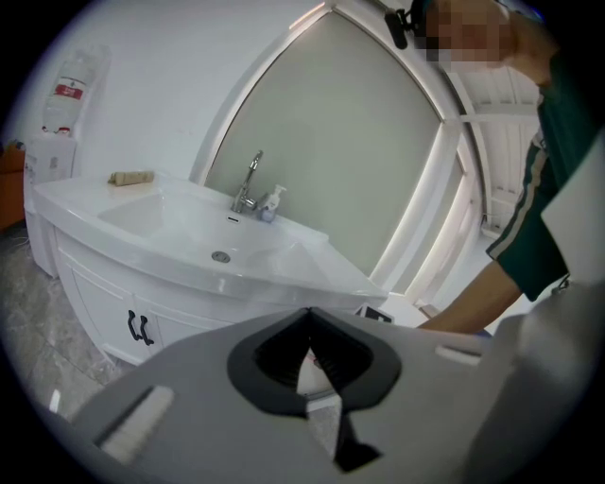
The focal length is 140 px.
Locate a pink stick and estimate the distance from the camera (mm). This photo doesn't show any pink stick.
At which pixel can you see the small bottle, and how far away, in mm? (273, 202), 590 millimeters
Pixel (353, 332) closer than pixel (307, 259)? yes
Can you see a faucet? yes
Please tell me the depth of pixel (243, 326) as seen from the camera. Estimated at 69 millimeters.
Find the sink. Give the pixel, then the depth in mm. (188, 236), 439 millimeters
